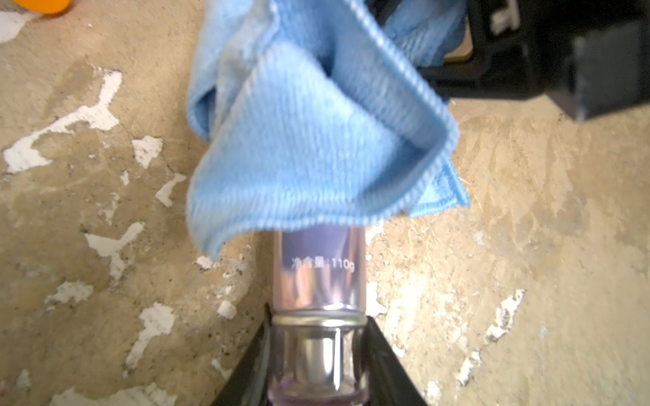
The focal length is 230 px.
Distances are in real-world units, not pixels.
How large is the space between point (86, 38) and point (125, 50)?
0.02m

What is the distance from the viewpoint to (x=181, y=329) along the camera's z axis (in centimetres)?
9.8

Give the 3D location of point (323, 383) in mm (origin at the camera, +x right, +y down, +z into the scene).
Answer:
(-1, 52, 73)

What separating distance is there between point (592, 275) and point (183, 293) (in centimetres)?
22.6

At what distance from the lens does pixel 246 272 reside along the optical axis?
108 mm

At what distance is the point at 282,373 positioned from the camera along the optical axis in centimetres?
7.1

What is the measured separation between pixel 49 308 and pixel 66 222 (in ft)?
0.11

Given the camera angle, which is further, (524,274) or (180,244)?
(524,274)

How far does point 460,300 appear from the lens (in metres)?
0.12

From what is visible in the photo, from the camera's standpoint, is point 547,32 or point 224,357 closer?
point 547,32

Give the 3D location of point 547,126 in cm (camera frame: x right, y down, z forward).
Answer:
(15.9, -5.1, 16.8)

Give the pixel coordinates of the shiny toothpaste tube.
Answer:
(320,275)

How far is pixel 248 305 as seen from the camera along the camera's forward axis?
105 millimetres

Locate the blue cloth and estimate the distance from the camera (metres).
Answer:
(314, 137), 0.061 metres

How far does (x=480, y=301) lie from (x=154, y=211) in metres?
0.17

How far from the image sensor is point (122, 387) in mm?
90

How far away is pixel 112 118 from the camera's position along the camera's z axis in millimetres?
114

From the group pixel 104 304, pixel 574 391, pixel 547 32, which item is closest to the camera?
pixel 547 32

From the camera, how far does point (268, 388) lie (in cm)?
6.6
